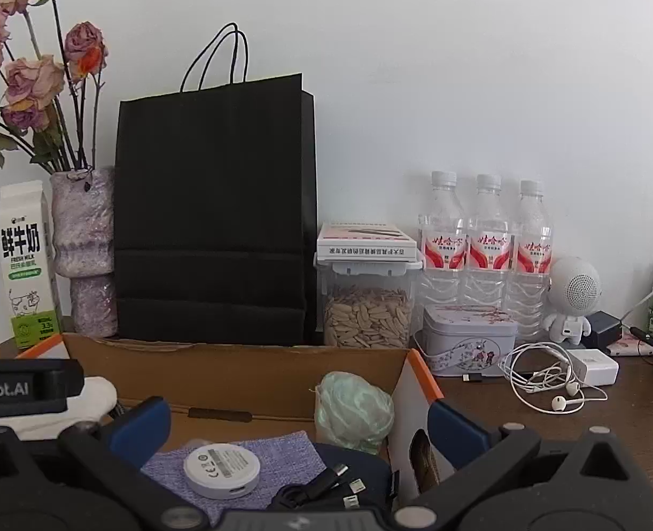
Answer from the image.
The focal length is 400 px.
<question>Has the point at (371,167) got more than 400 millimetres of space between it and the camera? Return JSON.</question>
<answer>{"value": true}</answer>
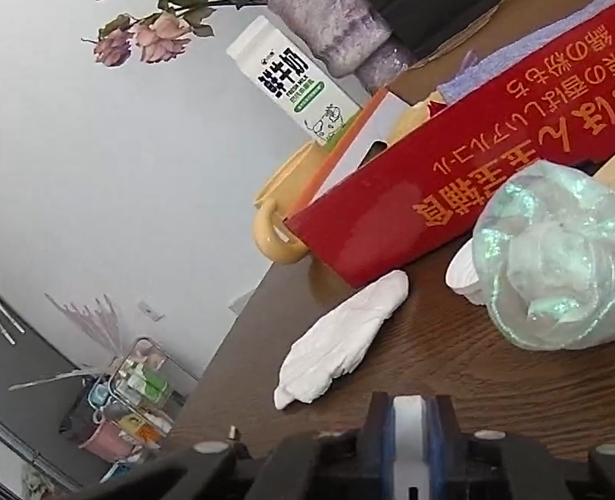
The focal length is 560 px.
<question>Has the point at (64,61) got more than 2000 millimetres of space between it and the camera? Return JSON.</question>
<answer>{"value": false}</answer>
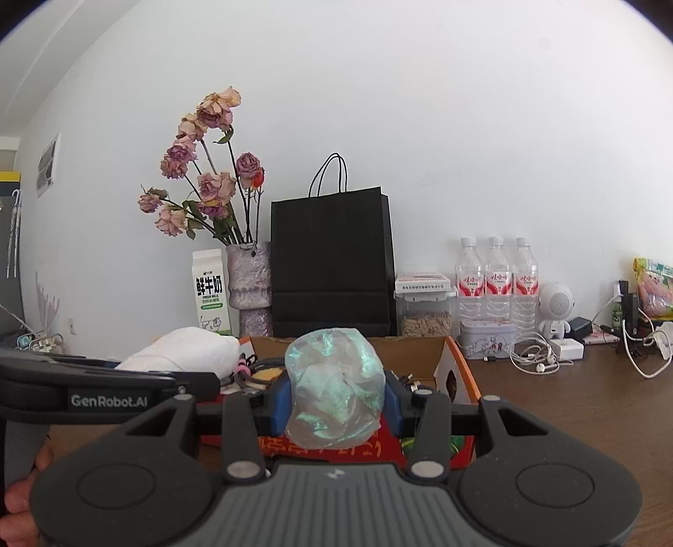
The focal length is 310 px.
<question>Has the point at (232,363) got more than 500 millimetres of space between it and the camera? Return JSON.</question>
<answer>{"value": false}</answer>
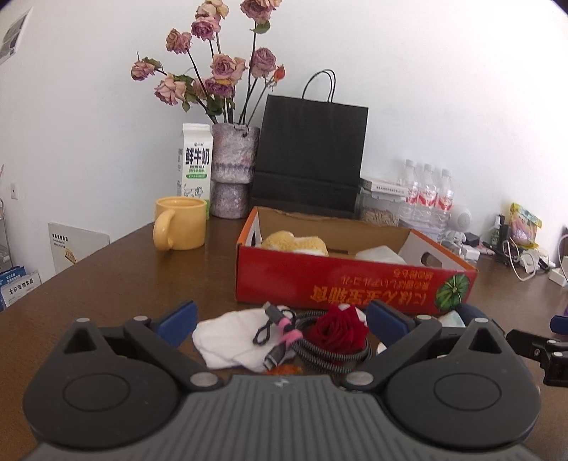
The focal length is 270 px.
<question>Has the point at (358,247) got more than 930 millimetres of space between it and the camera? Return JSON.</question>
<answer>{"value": false}</answer>
